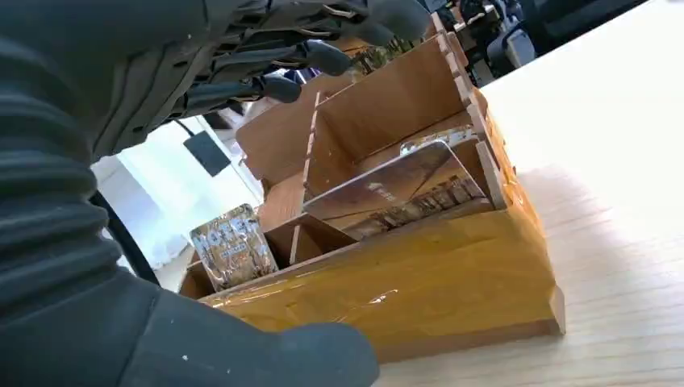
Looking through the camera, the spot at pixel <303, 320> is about 0.181 m away.
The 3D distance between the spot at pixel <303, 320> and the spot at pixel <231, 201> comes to 0.478 m.
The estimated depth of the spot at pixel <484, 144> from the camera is 0.142 m.
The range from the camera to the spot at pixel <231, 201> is 0.617 m.
